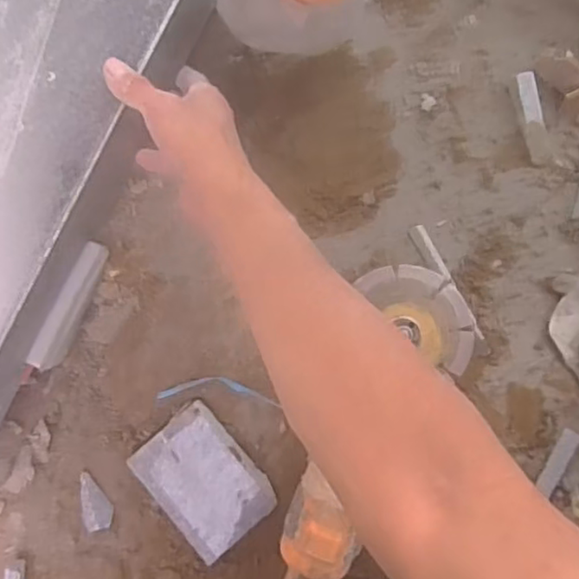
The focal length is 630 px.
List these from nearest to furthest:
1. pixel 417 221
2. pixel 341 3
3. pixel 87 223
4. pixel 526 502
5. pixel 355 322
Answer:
pixel 526 502 < pixel 355 322 < pixel 341 3 < pixel 87 223 < pixel 417 221

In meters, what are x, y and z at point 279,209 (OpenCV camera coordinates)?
(-0.006, -0.054, 0.423)

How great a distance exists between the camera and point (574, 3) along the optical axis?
606mm

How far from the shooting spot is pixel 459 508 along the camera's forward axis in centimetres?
29.6

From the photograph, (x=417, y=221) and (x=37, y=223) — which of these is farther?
(x=417, y=221)

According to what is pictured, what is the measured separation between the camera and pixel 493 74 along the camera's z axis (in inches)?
23.60

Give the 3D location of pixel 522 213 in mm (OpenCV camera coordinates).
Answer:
(224, -74, 600)

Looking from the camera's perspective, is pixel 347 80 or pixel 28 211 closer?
pixel 28 211

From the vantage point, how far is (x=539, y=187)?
603 millimetres

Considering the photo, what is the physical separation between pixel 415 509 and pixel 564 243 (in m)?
0.38

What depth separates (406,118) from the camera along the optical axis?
601mm

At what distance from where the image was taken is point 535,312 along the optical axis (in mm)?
593

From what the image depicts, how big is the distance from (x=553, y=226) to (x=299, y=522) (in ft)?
1.17

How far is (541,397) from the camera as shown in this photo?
57.5 centimetres

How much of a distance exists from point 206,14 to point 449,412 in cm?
40.5

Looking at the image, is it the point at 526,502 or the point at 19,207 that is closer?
the point at 526,502

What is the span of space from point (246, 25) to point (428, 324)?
0.30m

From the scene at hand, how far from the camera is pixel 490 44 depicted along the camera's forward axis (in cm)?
60.7

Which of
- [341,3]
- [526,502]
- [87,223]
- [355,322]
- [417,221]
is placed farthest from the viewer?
[417,221]

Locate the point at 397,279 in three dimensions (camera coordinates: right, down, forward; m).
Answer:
(0.086, -0.009, 0.501)

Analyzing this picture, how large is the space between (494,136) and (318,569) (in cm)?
42.0

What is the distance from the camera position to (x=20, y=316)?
0.50 m

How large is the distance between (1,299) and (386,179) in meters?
0.35
